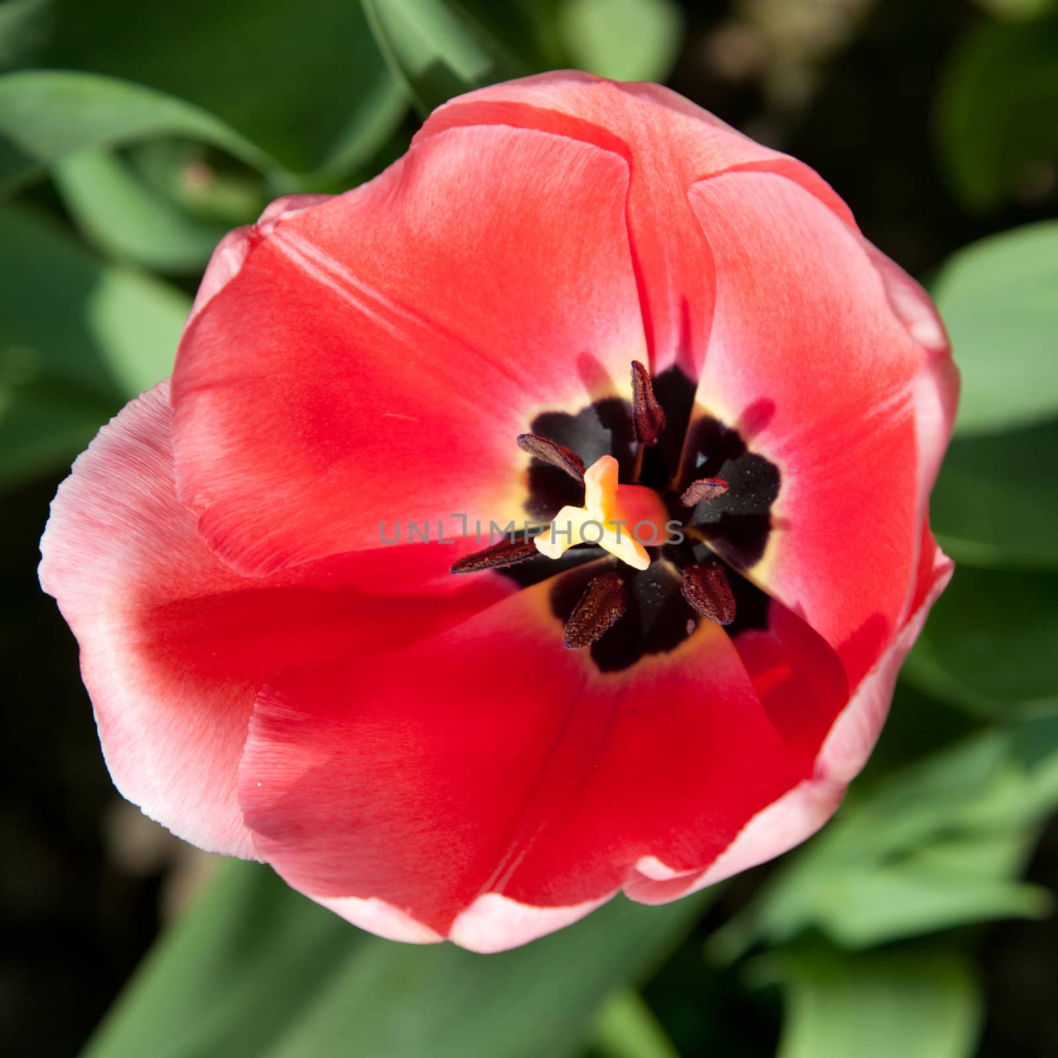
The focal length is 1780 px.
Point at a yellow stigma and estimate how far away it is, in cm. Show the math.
Pixel: (608, 518)
Endpoints: (535, 537), (664, 509)
Size in pixels = sqrt((664 - 535)^2 + (537 - 509)^2) = 132 px
True size ≈ 1.2 cm
Depth = focal length * true size / size in pixels = 1780 * 1.2 / 132 = 16.2 cm
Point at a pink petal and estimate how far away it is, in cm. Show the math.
Pixel: (507, 773)
Endpoints: (241, 795), (782, 748)
Size in pixels = sqrt((782 - 241)^2 + (795 - 748)^2) = 543 px
True size ≈ 4.7 cm
Depth = focal length * true size / size in pixels = 1780 * 4.7 / 543 = 15.4 cm
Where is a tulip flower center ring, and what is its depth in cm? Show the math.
Pixel: (643, 521)
Endpoints: (592, 654), (693, 391)
Size in pixels = sqrt((693 - 592)^2 + (654 - 391)^2) = 282 px
True size ≈ 2.7 cm
Depth = focal length * true size / size in pixels = 1780 * 2.7 / 282 = 17.0 cm
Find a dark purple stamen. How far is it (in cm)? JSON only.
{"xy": [496, 557], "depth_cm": 16.6}
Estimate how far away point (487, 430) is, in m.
0.170
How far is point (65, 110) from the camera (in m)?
0.170
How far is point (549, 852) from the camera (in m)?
0.150
